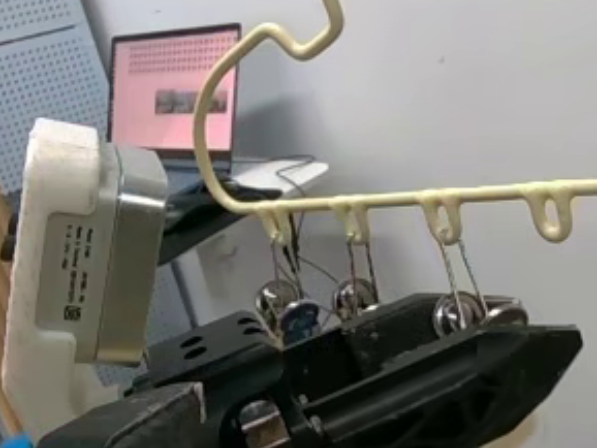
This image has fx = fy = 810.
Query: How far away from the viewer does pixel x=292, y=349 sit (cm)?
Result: 21.2 centimetres, roughly.
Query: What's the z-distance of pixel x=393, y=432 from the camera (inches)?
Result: Looks like 7.4 inches.
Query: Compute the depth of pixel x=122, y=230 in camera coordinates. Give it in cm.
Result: Around 17.6 centimetres.
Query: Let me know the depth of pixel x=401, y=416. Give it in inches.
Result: I'd estimate 7.4 inches.
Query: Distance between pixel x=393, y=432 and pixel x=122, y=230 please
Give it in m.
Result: 0.077 metres
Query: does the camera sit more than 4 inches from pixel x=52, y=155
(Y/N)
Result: Y.
